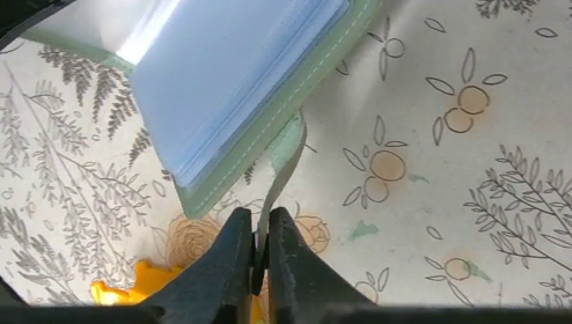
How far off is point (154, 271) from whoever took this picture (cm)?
24.2 cm
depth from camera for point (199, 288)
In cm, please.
8.6 cm
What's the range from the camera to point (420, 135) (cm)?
17.5 cm
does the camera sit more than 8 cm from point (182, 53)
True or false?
true
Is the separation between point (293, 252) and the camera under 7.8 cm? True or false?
false
